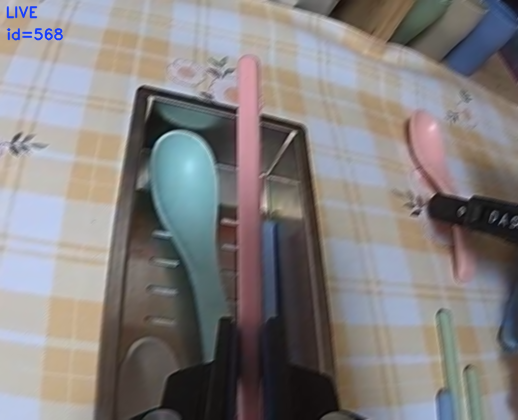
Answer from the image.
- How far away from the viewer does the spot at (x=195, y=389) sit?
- The camera is 3.6 inches from the spot at (x=195, y=389).
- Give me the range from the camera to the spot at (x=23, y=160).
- 9.1 inches, roughly.
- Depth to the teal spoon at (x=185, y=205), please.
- The teal spoon at (x=185, y=205) sits about 9.4 inches away.
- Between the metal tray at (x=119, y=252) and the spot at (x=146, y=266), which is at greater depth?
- The spot at (x=146, y=266) is deeper.
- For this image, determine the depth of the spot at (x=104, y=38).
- Its depth is about 12.2 inches.
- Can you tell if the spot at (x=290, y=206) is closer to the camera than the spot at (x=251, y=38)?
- yes
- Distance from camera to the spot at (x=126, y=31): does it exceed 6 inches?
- yes
